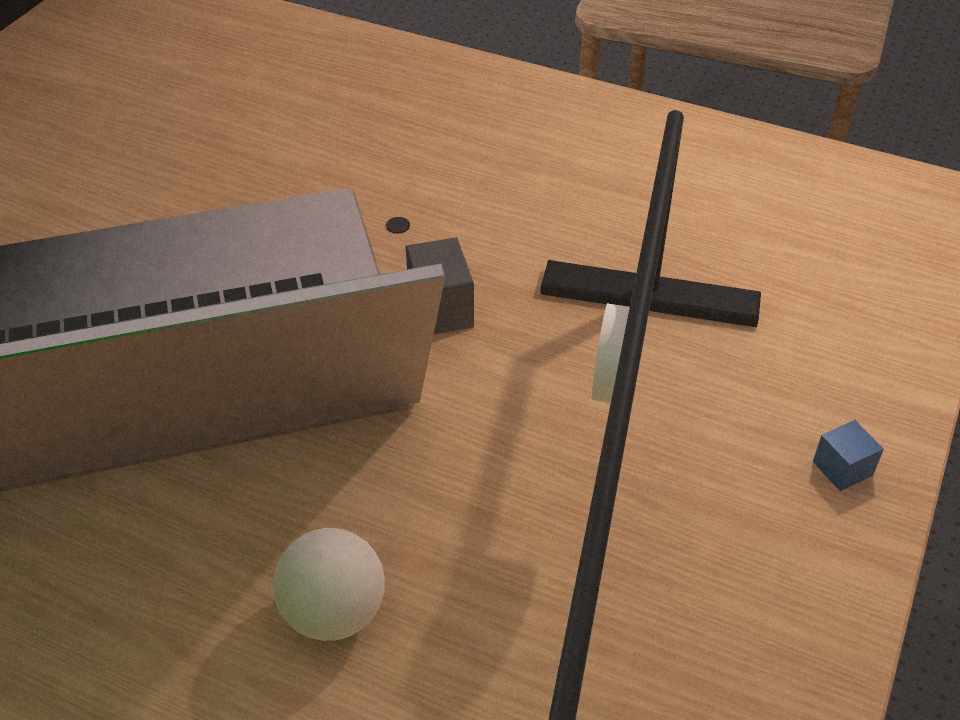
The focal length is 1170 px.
How far does the ball at pixel x=328, y=584 lie from the point of view of this shot?
A. 106.1cm
B. 63.5cm

B. 63.5cm

How far does the laptop at pixel x=204, y=350 lie from the point of view of this shot?
A. 128.5cm
B. 60.7cm

B. 60.7cm

How far does the coin at pixel x=397, y=225 lie from the point of view of this shot?
A. 92.8cm
B. 168.1cm

A. 92.8cm

How far does the surface at x=596, y=277 lie from the point of view of this shot?
A. 140.3cm
B. 87.1cm

B. 87.1cm

How far does the cube at pixel x=847, y=455 lie from the point of view of this shot?
A. 73.5cm
B. 153.8cm

A. 73.5cm

How far does the surface at x=664, y=583 lie from the point of view of this shot?
A. 70.3cm
B. 151.9cm

A. 70.3cm

Pick the farther one: the surface at x=202, y=239 or the surface at x=389, y=307.
A. the surface at x=389, y=307
B. the surface at x=202, y=239

B. the surface at x=202, y=239

Estimate the distance from the camera to the surface at x=328, y=513.
A. 37.6cm
B. 73.9cm

B. 73.9cm

